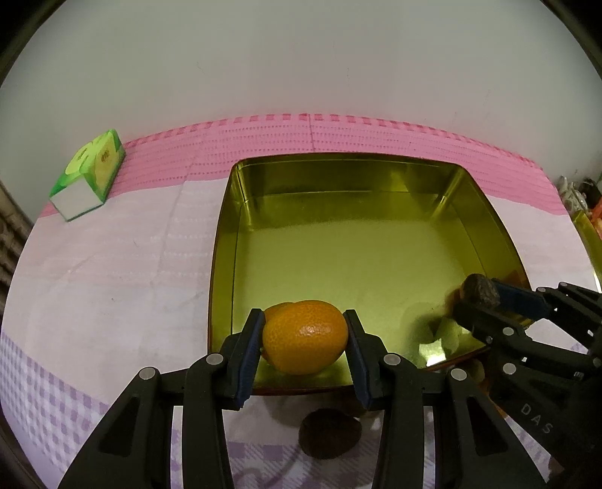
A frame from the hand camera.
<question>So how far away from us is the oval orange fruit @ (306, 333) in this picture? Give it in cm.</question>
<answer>around 9.4 cm</answer>
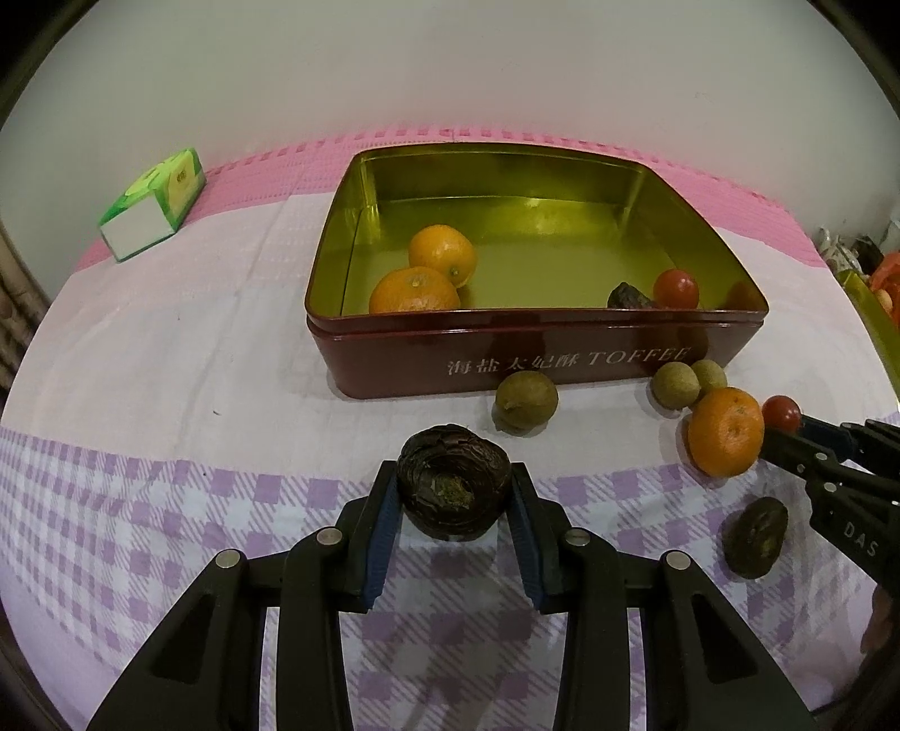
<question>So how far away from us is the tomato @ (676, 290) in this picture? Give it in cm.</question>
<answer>around 16.4 cm</answer>
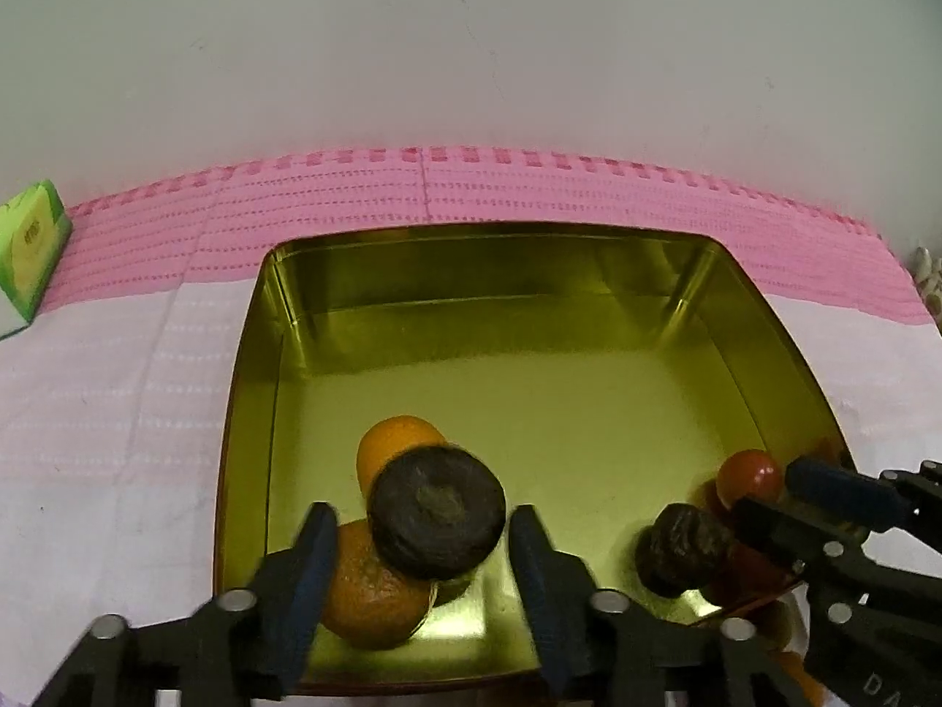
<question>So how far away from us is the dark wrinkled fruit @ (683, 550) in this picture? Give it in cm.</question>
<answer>around 13.0 cm</answer>
